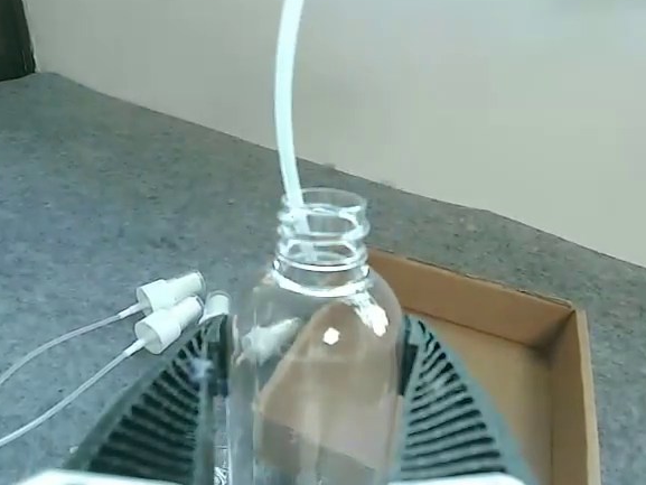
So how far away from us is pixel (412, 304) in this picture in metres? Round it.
0.36 m

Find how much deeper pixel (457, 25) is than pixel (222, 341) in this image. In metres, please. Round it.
0.31 m

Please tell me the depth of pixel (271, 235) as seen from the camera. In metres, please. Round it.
0.42 m

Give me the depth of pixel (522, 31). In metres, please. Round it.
0.40 m

